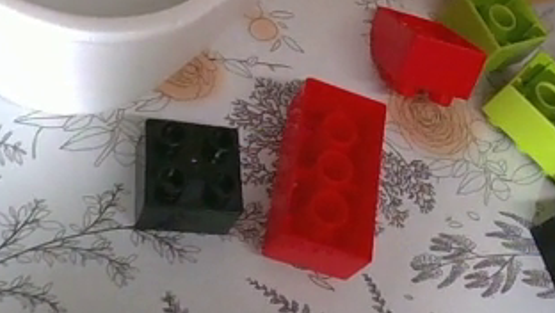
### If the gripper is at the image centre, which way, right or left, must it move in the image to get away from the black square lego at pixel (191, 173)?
Right

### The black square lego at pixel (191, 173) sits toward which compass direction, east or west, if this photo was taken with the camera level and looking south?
East

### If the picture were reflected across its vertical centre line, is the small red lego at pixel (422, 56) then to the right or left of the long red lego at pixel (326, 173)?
Left

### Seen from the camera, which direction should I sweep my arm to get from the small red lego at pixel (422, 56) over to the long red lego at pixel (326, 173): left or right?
Left

